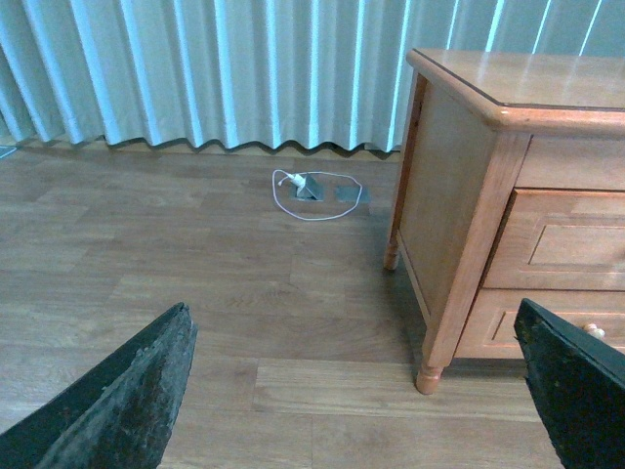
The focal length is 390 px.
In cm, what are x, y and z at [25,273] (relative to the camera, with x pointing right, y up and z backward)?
(-70.5, -8.2, -94.9)

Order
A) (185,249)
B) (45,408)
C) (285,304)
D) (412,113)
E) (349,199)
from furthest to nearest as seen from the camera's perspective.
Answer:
1. (349,199)
2. (185,249)
3. (285,304)
4. (412,113)
5. (45,408)

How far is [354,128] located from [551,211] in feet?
3.976

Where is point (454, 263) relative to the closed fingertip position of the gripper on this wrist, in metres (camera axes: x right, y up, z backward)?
(0.182, -0.010, -0.420)

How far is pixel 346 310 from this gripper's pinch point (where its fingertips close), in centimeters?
78.8

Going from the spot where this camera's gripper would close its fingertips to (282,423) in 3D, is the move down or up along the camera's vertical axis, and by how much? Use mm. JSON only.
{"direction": "down", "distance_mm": 283}

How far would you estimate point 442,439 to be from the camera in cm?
62.5

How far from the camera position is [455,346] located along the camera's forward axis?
60.5 cm

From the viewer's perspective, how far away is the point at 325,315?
86.2 centimetres

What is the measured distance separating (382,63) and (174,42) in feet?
2.520

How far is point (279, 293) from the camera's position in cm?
91.6

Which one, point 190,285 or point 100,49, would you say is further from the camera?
point 100,49

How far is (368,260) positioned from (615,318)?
556 mm

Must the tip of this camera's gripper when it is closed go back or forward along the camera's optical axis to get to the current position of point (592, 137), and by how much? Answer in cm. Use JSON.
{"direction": "forward", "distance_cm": 30.0}

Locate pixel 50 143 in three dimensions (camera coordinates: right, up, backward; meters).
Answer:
(-1.105, 0.408, -1.626)

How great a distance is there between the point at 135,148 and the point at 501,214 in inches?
61.27

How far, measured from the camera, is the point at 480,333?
1.927 ft

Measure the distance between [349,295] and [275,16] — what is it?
104.0cm

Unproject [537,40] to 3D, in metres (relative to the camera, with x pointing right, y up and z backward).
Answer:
(0.752, 0.665, -1.287)

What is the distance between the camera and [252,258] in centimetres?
102.5

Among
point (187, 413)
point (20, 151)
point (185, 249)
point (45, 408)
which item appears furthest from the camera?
point (20, 151)

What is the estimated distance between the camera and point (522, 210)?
1.522ft

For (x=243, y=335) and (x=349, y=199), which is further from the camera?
(x=349, y=199)

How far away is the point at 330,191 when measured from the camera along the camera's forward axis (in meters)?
1.365

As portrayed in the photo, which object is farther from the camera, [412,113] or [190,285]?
[190,285]

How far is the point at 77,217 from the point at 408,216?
3.199 feet

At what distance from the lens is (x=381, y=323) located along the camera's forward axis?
2.764 feet
